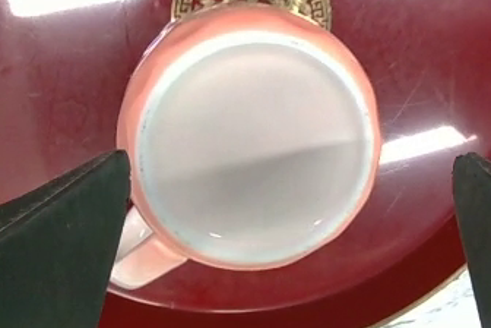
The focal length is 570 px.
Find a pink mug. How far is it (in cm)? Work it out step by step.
Location: (249, 133)
Opposite edges: (244, 270), (254, 5)
Apparent size = √((254 - 244)² + (270 - 5)²) = 265 px
Real size ≈ 8.1 cm
Depth = focal length × real size / apparent size = 570 × 8.1 / 265 = 17.4 cm
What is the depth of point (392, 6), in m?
0.266
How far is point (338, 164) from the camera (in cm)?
17.9
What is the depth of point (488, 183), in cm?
11.9
